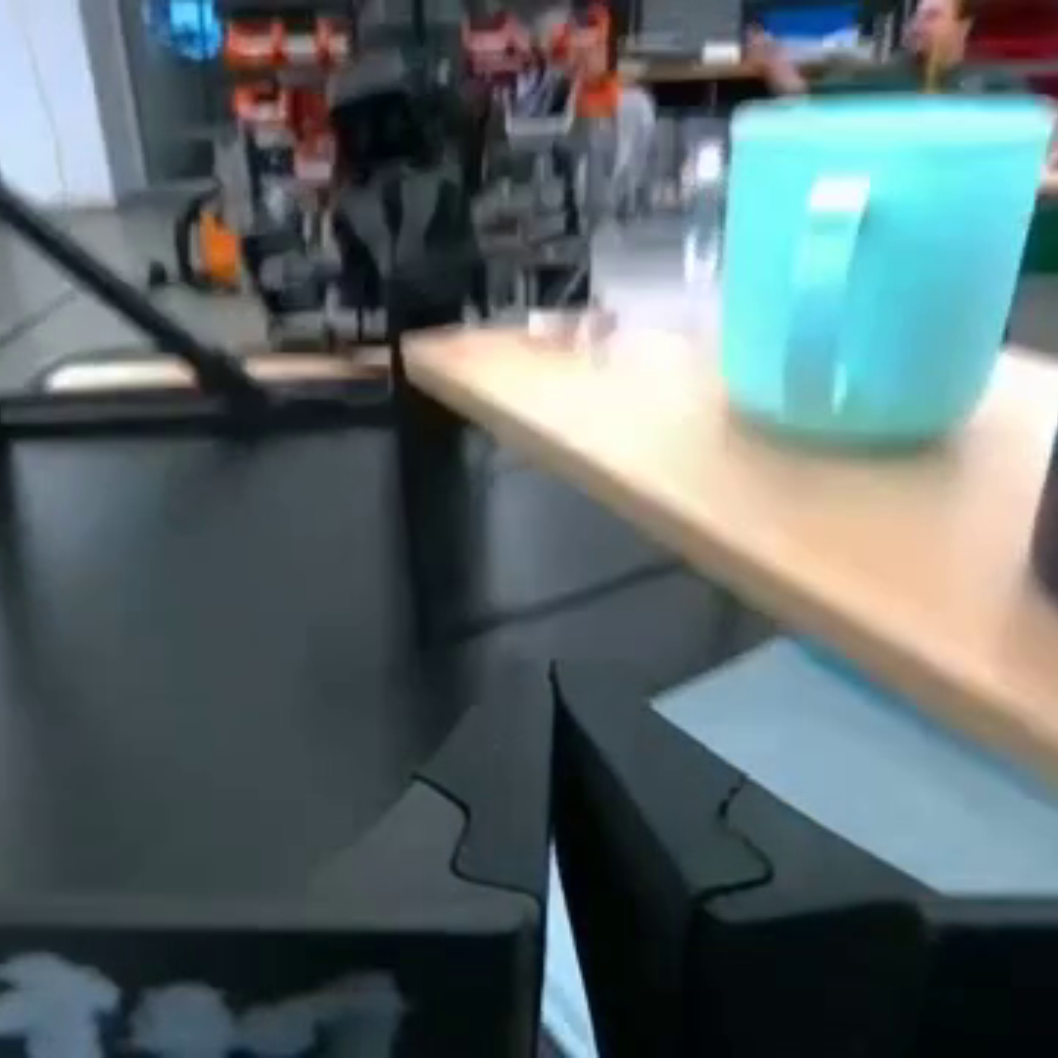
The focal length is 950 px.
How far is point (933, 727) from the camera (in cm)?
39.4
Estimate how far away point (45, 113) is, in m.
4.303
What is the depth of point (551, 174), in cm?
50.3
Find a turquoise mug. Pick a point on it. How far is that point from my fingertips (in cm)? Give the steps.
Where the fingertips would meet: at (542, 694), depth ~ 10.9 cm
Turquoise mug: at (880, 180), depth ~ 23.8 cm
Forward = object depth - fingertip depth = 23.8 - 10.9 = 12.9 cm
Right of the fingertips ~ 9.8 cm
Down from the fingertips ~ -10.7 cm
Total distance = sqrt(forward**2 + right**2 + down**2) = sqrt(12.9**2 + 9.8**2 + (-10.7)**2) = 19.4 cm
